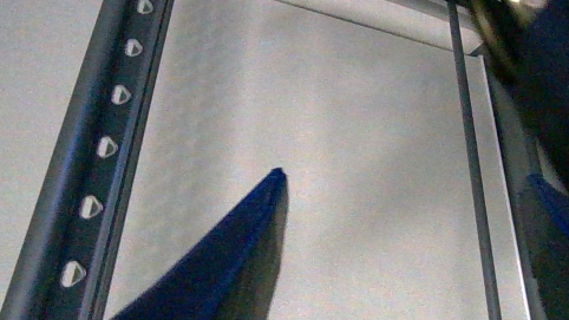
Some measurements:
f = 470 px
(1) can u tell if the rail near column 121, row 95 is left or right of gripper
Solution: left
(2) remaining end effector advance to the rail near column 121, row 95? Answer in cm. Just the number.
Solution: 31.6
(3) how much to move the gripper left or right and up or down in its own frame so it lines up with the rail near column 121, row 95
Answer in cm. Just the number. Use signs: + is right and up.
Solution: [-23.7, -16.1]
